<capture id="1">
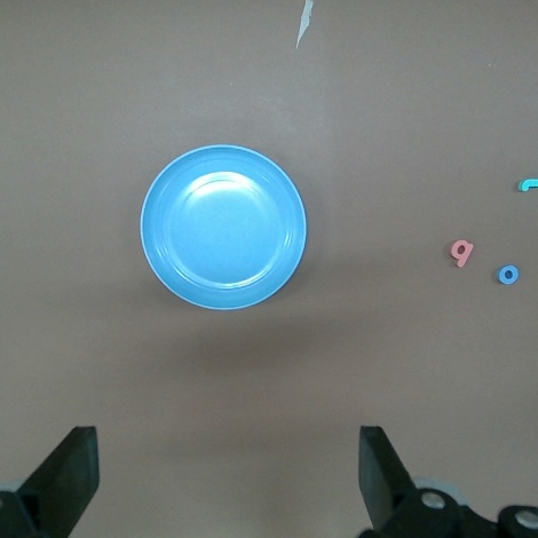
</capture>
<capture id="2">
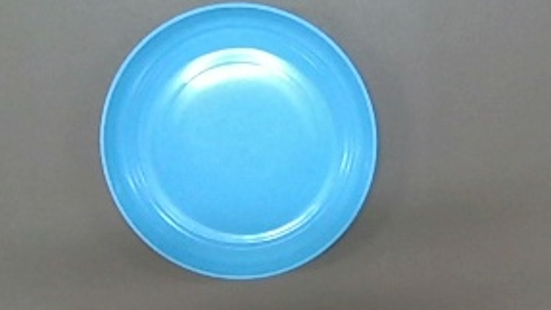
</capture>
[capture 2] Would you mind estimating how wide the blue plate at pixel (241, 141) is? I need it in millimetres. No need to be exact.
198 mm
